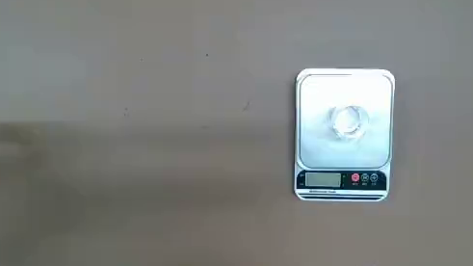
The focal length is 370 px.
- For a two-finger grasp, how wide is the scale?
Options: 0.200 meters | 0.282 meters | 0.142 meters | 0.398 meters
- 0.142 meters
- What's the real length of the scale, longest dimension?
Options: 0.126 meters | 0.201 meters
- 0.201 meters
